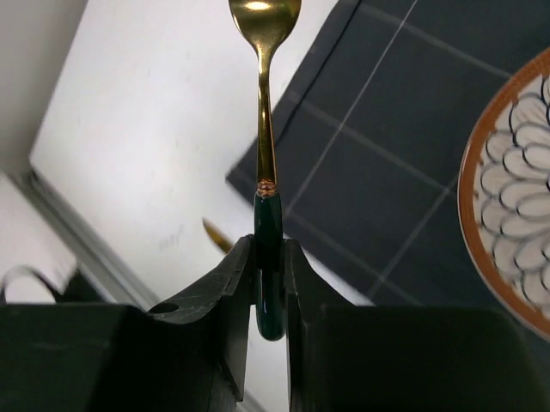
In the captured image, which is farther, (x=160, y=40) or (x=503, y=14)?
(x=160, y=40)

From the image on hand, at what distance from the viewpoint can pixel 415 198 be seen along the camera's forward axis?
0.26 metres

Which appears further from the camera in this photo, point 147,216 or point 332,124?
point 147,216

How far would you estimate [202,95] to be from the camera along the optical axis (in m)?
0.34

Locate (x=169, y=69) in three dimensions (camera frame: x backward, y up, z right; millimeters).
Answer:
(-360, 144, -121)

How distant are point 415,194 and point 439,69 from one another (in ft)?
0.31

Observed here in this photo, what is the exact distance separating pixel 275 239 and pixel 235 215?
204mm

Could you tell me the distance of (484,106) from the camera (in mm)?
241

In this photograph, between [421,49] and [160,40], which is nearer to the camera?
[421,49]

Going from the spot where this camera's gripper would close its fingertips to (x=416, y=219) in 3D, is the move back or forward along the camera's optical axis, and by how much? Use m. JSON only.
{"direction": "forward", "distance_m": 0.115}

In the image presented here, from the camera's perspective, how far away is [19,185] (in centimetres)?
47.8

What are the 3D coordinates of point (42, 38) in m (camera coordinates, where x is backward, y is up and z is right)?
(-0.411, 0.204, -0.296)

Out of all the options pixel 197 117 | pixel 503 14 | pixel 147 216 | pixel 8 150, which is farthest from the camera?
pixel 8 150

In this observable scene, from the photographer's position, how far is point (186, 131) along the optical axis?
1.164 ft

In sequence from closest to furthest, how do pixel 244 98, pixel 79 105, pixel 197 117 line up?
pixel 244 98 → pixel 197 117 → pixel 79 105

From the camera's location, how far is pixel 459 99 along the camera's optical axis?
9.72 inches

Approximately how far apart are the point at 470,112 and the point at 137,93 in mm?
336

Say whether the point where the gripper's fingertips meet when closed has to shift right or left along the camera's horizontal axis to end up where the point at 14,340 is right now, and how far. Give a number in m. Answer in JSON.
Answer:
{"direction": "left", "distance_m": 0.020}

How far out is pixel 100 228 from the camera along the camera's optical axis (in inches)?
16.37

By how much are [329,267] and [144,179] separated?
231 mm

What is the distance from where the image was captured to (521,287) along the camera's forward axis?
0.22 meters

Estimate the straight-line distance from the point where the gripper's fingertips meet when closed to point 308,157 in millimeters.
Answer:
162

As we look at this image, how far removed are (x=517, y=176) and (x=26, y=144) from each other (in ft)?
1.92

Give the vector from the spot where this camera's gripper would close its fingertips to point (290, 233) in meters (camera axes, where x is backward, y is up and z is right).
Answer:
(-0.155, -0.007, 0.012)

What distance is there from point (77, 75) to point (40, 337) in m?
0.49

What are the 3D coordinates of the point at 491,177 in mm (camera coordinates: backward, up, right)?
(-228, 18, 143)

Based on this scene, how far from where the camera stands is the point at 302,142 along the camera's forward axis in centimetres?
29.7
